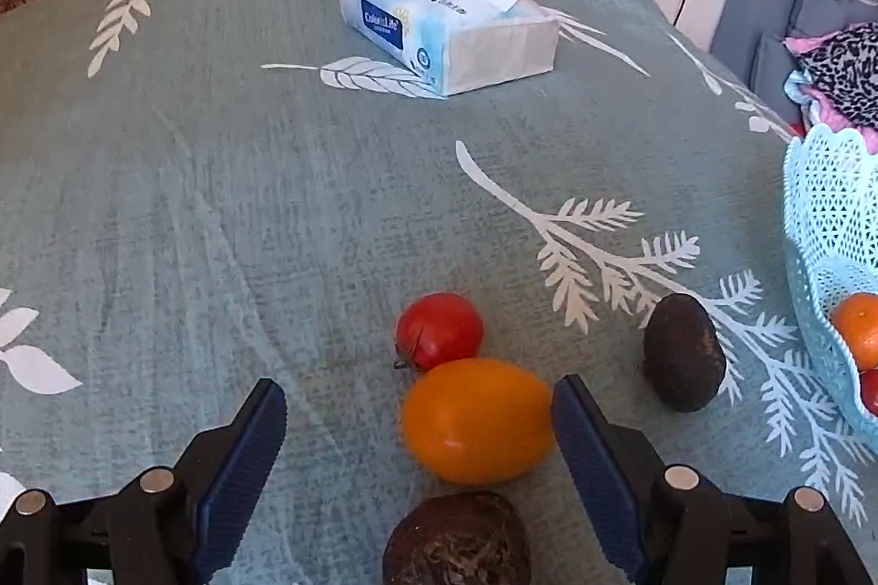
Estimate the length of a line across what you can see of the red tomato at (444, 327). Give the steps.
Actual size ≈ 2.8 cm
Edge pixels: (395, 343), (481, 316)
Size in pixels = √((481 - 395)² + (343 - 316)²) = 90 px
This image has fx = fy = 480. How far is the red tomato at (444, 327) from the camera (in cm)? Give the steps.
Distance from the camera = focal length × actual size / size in pixels = 480 × 2.8 / 90 = 14.9 cm
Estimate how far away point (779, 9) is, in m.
1.00
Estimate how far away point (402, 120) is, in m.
0.23
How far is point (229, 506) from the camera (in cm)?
7.6
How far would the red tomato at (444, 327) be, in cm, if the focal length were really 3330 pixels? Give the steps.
Distance from the camera = focal length × actual size / size in pixels = 3330 × 2.8 / 90 = 103.6 cm
